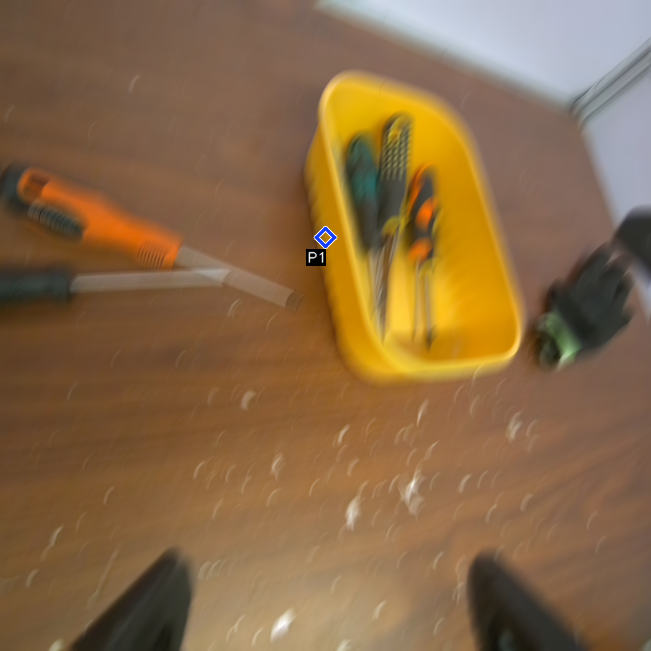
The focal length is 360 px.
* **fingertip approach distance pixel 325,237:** 0.251 m
